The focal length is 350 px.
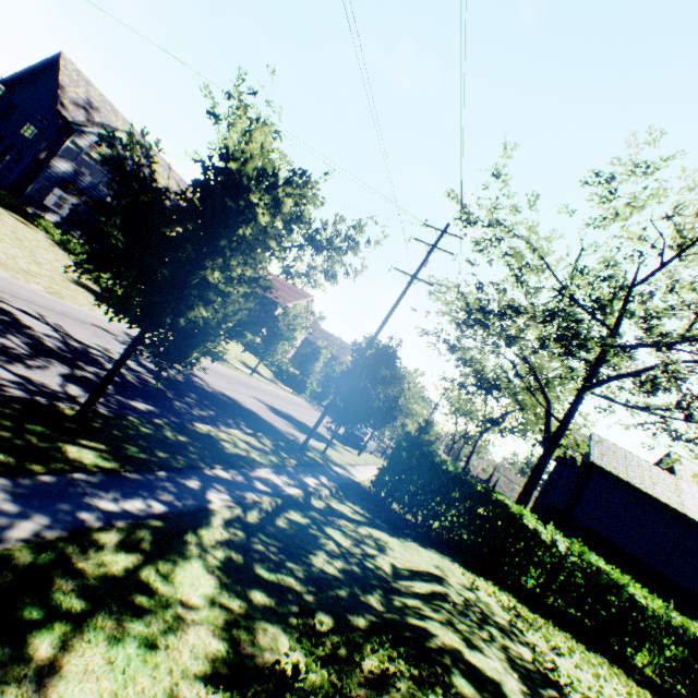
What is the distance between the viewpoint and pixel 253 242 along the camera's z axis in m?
6.68

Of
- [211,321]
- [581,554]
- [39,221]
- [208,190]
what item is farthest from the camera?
[39,221]

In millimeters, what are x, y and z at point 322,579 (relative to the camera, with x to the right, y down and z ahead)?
(-499, 4306, 6516)

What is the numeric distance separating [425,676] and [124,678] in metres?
3.82

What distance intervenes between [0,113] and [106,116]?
864 cm

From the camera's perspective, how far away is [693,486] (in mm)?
21688

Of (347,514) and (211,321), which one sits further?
(347,514)

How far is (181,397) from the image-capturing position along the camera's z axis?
467 inches

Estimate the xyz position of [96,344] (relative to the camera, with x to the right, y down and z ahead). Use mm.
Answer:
(-8336, -162, 11523)

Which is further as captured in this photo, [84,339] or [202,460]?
[84,339]

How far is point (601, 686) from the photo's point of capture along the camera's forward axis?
8.08 metres

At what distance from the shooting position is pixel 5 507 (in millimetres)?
3855

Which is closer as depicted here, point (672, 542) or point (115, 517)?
point (115, 517)

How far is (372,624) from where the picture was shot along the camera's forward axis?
5930mm

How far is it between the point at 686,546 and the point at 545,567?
43.8ft

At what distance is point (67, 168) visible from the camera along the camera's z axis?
25188 millimetres

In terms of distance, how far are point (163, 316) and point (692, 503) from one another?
2880 centimetres

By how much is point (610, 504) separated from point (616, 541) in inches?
77.1

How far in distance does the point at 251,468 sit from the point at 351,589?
4092mm

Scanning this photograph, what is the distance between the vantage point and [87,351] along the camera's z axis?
10.3 meters

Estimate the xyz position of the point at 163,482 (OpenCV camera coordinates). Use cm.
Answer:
(-331, 238, 621)

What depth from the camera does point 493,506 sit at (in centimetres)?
1361

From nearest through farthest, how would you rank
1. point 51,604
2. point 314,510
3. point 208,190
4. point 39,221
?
point 51,604 < point 208,190 < point 314,510 < point 39,221
